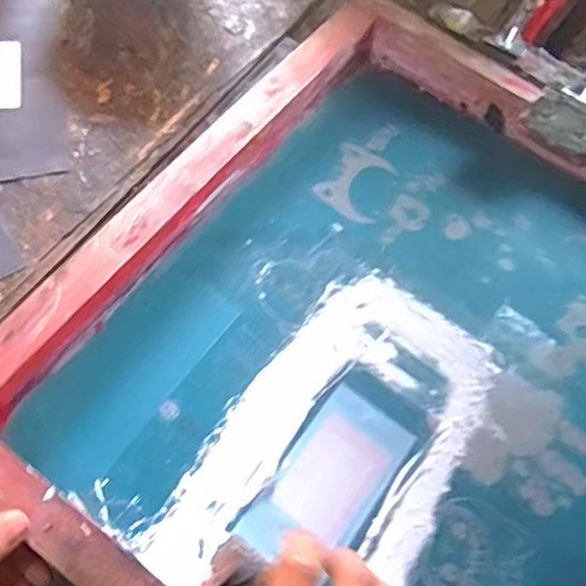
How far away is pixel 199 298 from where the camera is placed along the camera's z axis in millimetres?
481

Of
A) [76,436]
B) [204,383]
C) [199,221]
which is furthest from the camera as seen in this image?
[199,221]

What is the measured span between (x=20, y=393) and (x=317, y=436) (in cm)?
20.0

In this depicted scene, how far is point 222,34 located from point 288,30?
0.215ft

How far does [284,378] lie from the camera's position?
46.7cm

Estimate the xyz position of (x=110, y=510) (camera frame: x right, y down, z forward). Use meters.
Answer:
(-0.113, 0.135, 0.391)

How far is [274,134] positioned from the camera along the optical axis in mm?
560

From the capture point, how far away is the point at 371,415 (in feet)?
1.552

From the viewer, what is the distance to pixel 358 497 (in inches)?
17.42

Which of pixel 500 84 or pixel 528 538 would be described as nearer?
pixel 528 538

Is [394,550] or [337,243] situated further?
[337,243]

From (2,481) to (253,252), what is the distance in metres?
0.251

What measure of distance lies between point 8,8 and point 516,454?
1.929ft

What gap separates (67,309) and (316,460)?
19.3cm

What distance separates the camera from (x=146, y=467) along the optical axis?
1.354 ft

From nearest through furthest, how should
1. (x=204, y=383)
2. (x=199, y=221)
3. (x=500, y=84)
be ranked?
(x=204, y=383), (x=199, y=221), (x=500, y=84)

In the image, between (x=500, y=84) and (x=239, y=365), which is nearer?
(x=239, y=365)

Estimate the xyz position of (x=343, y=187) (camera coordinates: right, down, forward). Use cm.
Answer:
(3.8, -8.6, 56.4)

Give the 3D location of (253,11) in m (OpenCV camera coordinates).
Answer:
(-0.043, -0.276, 0.659)

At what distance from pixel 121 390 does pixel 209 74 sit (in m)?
0.333

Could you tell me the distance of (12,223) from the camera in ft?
1.690

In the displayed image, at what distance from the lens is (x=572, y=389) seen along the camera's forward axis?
0.523 metres

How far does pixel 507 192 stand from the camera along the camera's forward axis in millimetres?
609
